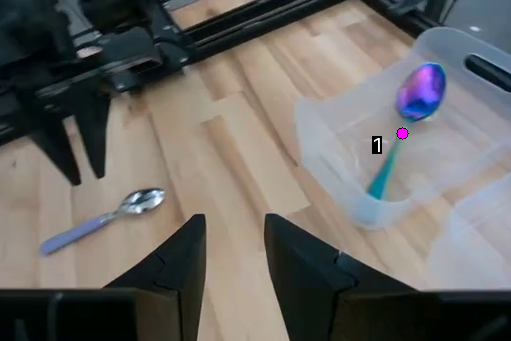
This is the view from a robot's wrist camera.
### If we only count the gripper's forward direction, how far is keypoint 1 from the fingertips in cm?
24.9 cm.

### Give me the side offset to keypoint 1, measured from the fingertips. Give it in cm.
20.9 cm to the right.

